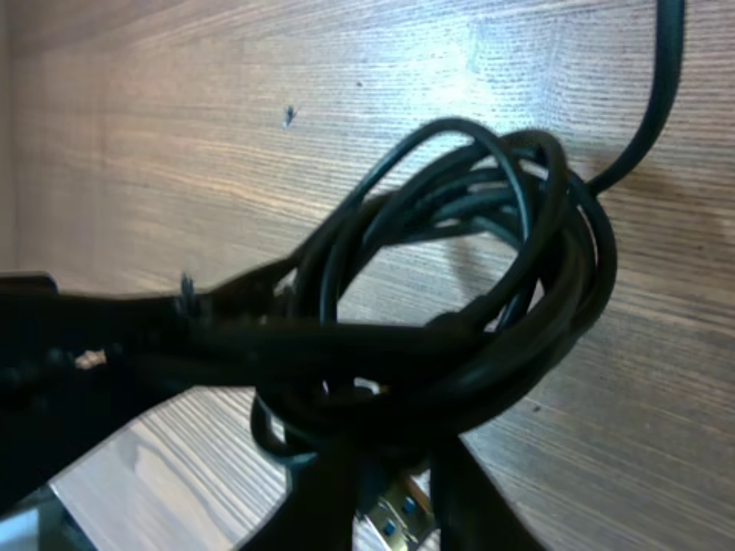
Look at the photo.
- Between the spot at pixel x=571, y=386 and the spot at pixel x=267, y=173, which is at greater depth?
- The spot at pixel x=267, y=173
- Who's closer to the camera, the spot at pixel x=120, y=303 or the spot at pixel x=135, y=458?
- The spot at pixel x=120, y=303
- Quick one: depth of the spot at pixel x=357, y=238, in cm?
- 12.8 centimeters
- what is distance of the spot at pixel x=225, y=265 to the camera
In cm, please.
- 33.6 centimeters
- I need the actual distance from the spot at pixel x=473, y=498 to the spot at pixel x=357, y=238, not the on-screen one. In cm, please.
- 7.5 centimeters
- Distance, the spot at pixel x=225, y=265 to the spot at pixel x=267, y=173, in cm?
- 7.4 centimeters
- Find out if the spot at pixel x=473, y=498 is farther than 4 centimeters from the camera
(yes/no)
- Yes
